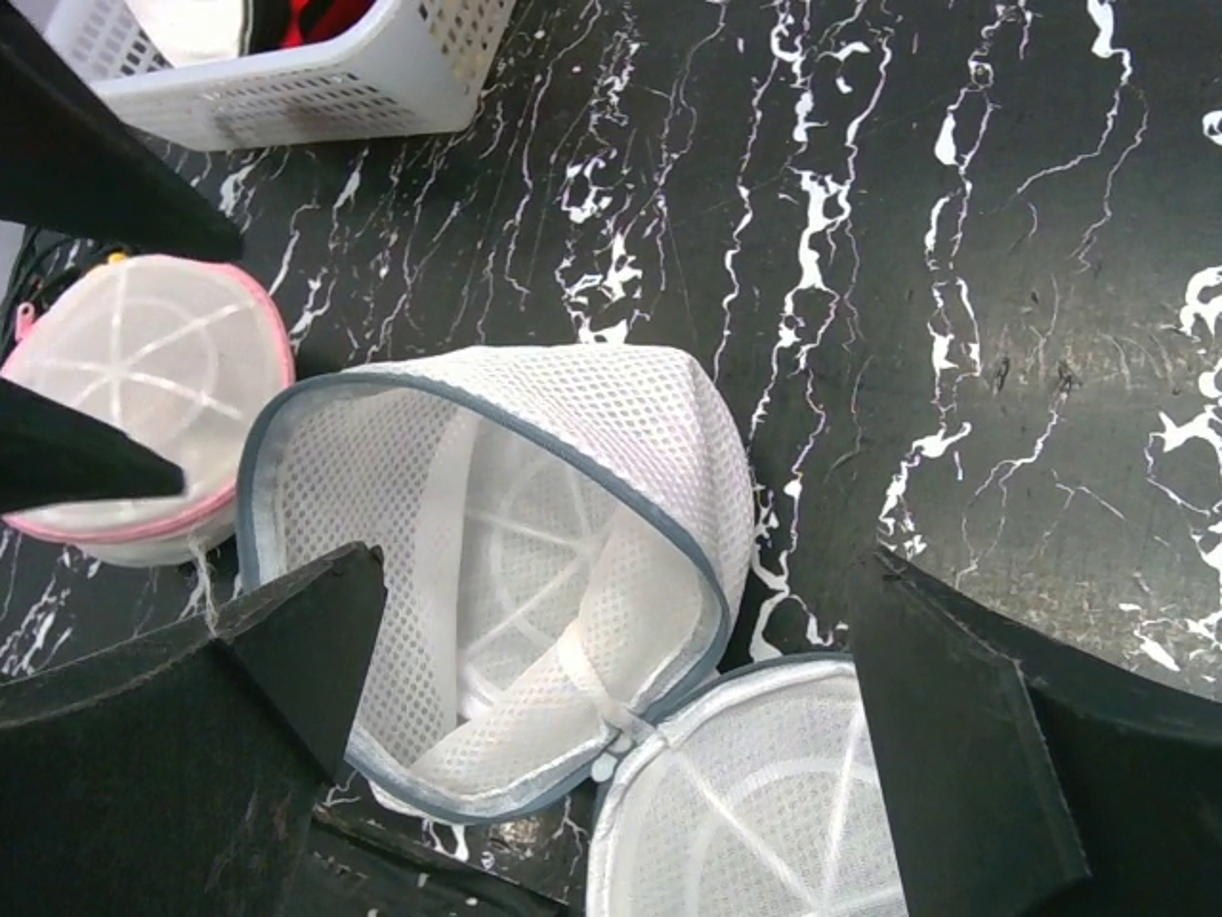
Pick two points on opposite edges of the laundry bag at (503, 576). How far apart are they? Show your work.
Actual size ≈ 16.0 cm
Endpoints: (466, 349), (542, 805)
Size in pixels = √((542 − 466)² + (805 − 349)²) = 462 px
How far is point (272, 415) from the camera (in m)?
0.270
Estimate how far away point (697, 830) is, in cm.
27.7
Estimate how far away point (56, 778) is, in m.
0.067
